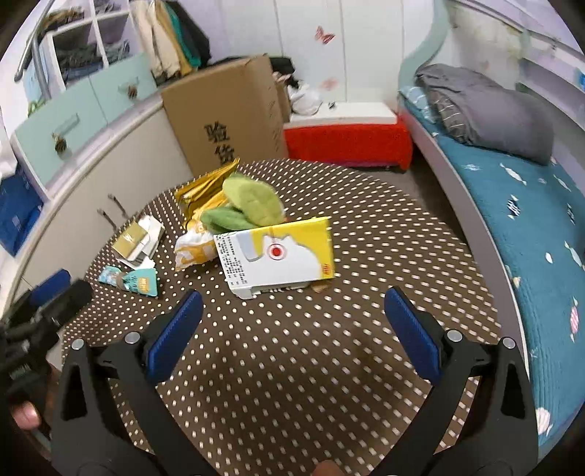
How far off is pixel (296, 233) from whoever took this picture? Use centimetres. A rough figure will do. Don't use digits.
seventeen centimetres
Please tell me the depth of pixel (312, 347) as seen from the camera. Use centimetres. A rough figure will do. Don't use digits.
sixteen centimetres
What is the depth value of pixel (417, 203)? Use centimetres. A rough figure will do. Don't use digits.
twenty-five centimetres
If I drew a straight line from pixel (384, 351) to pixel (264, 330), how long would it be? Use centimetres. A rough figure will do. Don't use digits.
ten centimetres
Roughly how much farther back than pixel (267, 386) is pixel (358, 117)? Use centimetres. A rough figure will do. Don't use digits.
one hundred two centimetres
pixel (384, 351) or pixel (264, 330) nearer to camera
pixel (384, 351)
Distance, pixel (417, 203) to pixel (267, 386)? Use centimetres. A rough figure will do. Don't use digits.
twenty-six centimetres
